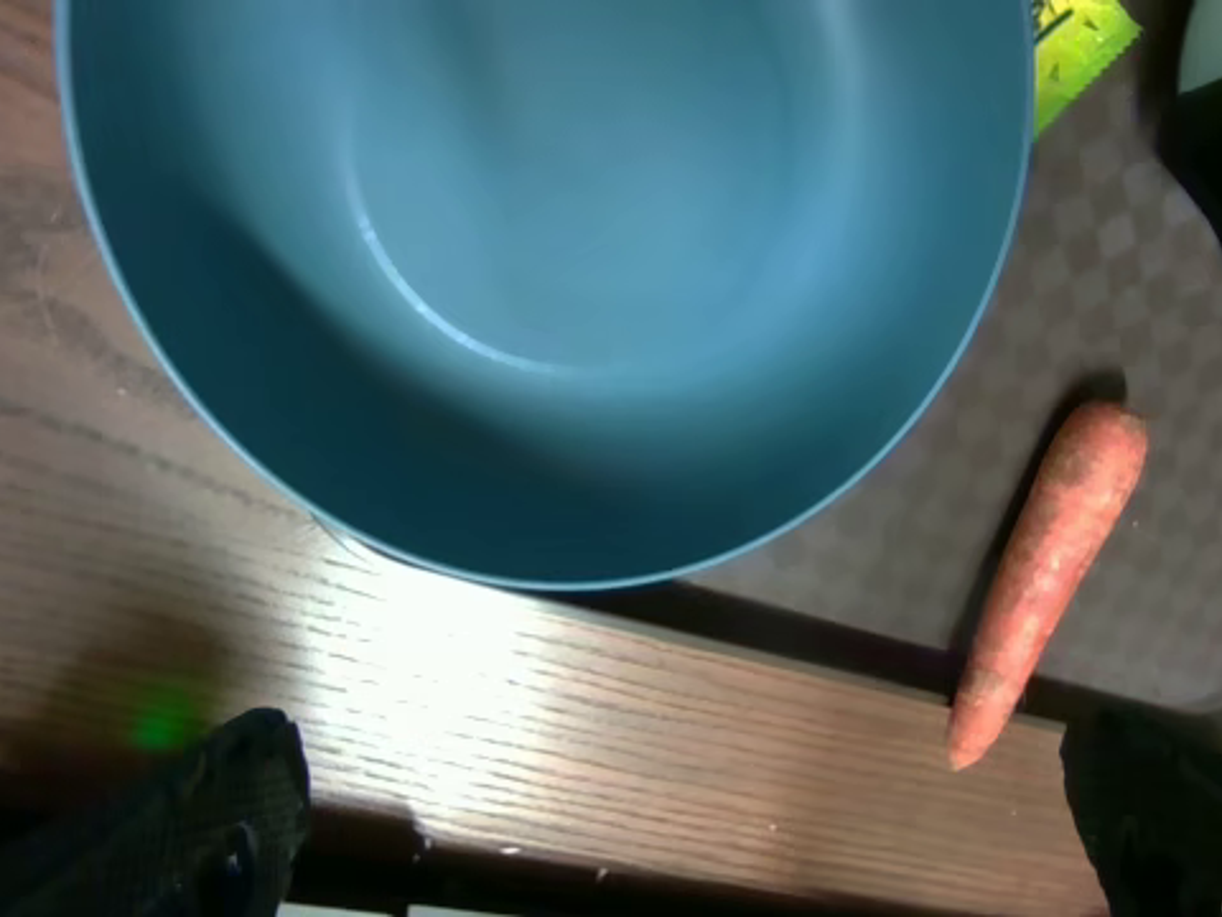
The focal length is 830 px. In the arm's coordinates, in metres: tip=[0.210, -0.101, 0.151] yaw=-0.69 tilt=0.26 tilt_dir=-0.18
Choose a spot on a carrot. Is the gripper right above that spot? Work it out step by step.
Carrot: pixel (1088, 475)
Where the gripper would land: (556, 411)
Offset right in the image ~ 0.165 m
Offset up in the image ~ -0.026 m
Image right, in the arm's axes = (cos(yaw), sin(yaw)) = (cos(-0.69), sin(-0.69)) = (0.771, -0.637)
Image up, in the arm's axes = (-sin(yaw), cos(yaw)) = (0.637, 0.771)
Move = offset right * image right + offset up * image up = 0.165 * (0.771, -0.637) + (-0.026) * (0.637, 0.771) = (0.111, -0.125) m
New position = tip + move = (0.210, -0.101) + (0.111, -0.125) = (0.321, -0.226) m
Distance to move = sqrt(0.111**2 + (-0.125)**2) = 0.167 m
Lined up (within 0.02 m)? 0.167 >= 0.02, so no
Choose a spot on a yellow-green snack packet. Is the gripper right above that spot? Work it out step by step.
Yellow-green snack packet: pixel (1075, 36)
Where the gripper would land: (556, 411)
Offset right in the image ~ 0.145 m
Offset up in the image ~ 0.100 m
Image right, in the arm's axes = (cos(yaw), sin(yaw)) = (cos(-0.69), sin(-0.69)) = (0.771, -0.637)
Image up, in the arm's axes = (-sin(yaw), cos(yaw)) = (0.637, 0.771)
Move = offset right * image right + offset up * image up = 0.145 * (0.771, -0.637) + 0.100 * (0.637, 0.771) = (0.175, -0.015) m
New position = tip + move = (0.210, -0.101) + (0.175, -0.015) = (0.385, -0.116) m
Distance to move = sqrt(0.175**2 + (-0.015)**2) = 0.176 m
Lined up (within 0.02 m)? 0.176 >= 0.02, so no
